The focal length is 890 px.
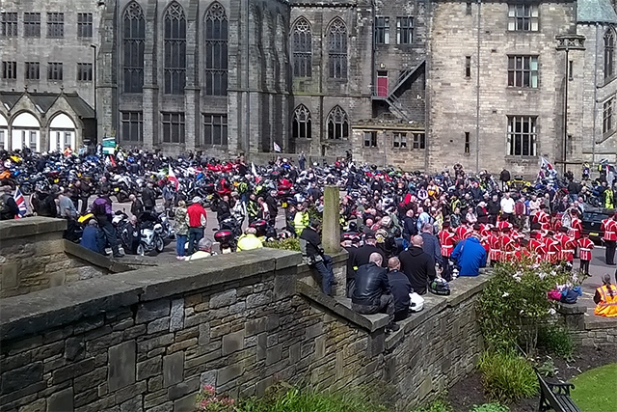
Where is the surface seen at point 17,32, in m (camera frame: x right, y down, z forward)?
(-22.62, -13.51, 68.94)

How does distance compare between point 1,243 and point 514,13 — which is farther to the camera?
point 514,13

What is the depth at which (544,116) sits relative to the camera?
45.9m

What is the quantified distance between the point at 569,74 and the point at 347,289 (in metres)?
33.8

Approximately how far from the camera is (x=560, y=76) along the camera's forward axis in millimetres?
45594

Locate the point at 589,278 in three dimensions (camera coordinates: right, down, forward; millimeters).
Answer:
(7407, 1906, 23344)

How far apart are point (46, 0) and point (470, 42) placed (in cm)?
3715

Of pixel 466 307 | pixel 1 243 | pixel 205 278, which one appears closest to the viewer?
pixel 205 278

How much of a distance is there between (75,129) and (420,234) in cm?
5038

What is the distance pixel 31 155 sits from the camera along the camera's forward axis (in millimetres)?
49625

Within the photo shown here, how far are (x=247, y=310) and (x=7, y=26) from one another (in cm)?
6527

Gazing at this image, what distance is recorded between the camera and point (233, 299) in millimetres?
9797

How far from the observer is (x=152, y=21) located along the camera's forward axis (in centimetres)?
6181

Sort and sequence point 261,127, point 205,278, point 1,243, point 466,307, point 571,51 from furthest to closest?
1. point 261,127
2. point 571,51
3. point 466,307
4. point 1,243
5. point 205,278

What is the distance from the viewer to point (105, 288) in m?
8.23

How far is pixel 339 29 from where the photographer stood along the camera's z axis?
63312 mm

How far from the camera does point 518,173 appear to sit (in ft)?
151

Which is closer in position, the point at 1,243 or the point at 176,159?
the point at 1,243

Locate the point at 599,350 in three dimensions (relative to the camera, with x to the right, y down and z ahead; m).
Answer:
(5.87, 2.92, 17.88)

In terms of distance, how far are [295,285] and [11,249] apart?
358 cm

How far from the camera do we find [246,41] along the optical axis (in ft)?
196

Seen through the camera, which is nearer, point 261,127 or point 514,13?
point 514,13

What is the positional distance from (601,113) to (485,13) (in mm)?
8804
